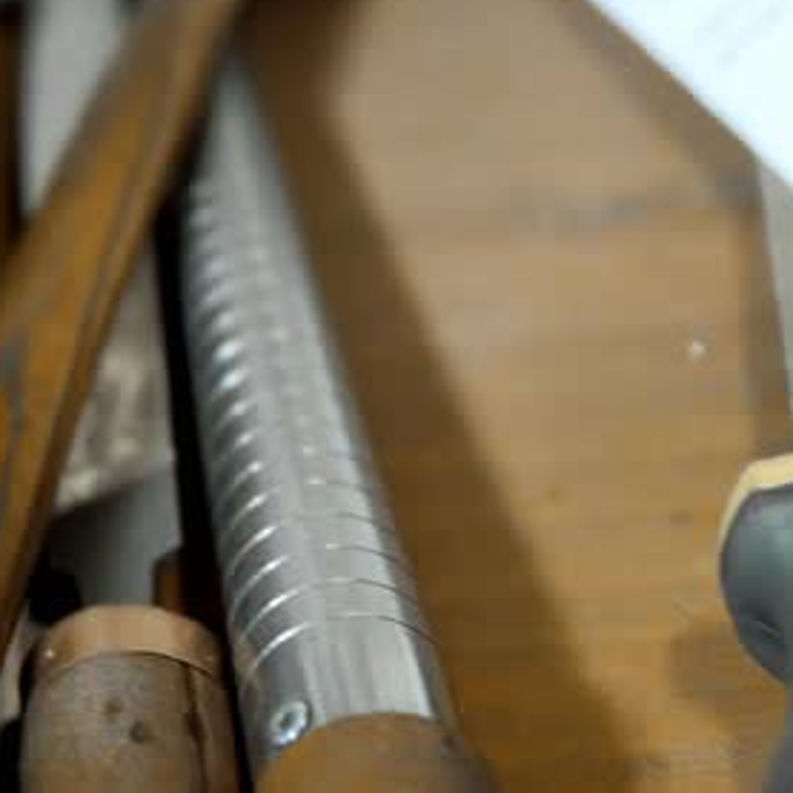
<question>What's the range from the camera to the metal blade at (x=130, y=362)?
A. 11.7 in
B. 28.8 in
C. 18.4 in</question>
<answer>C.</answer>
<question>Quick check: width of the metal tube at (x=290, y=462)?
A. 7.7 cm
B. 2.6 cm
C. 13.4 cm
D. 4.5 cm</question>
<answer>B.</answer>
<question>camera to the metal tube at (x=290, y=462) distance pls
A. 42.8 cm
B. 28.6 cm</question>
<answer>A.</answer>
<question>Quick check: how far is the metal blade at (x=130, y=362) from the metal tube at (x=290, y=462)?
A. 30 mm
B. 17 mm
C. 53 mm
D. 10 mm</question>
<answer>C.</answer>
